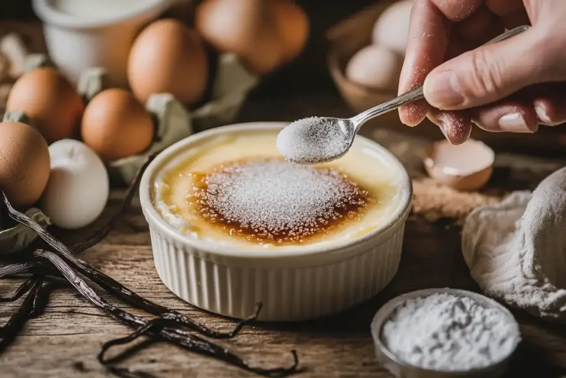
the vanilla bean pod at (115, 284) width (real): 0.005 m
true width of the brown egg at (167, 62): 0.051 m
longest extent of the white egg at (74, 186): 0.046 m
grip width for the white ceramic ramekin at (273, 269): 0.113 m
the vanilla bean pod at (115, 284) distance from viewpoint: 0.466 m
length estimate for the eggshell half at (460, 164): 0.040 m
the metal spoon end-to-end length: 0.136 m
